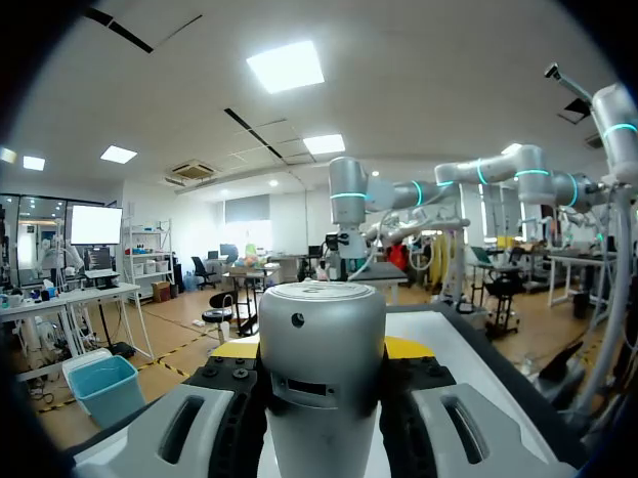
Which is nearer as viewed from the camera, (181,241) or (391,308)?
(391,308)

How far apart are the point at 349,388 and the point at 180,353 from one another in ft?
7.771

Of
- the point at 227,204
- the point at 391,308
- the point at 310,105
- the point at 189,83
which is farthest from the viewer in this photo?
the point at 227,204

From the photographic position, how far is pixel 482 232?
12.898ft

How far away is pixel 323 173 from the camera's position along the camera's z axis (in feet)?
14.780

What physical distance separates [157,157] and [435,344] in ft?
13.537

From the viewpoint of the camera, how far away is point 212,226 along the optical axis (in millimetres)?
5588

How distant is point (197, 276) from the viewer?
475.1 cm

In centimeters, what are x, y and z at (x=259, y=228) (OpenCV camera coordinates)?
(-148.4, -25.9, 528.3)

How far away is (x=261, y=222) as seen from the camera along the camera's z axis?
207.65 inches

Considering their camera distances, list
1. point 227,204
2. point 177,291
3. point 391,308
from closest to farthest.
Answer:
point 391,308 → point 177,291 → point 227,204

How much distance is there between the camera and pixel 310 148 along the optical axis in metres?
3.395

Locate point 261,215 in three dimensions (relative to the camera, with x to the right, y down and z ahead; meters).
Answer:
(-1.435, -0.592, 5.284)

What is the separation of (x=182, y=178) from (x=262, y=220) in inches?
88.32

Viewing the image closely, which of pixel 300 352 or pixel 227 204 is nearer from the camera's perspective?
pixel 300 352

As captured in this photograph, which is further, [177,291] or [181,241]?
[181,241]

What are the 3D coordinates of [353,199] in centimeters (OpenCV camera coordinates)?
(9.2, -10.7, 56.7)

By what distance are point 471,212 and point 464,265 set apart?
9.406ft

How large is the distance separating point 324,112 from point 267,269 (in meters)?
2.054

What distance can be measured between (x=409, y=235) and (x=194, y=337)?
253.8 cm

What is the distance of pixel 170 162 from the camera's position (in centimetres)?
304.1

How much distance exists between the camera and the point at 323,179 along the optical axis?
15.858ft

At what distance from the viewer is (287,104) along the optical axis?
216.6cm
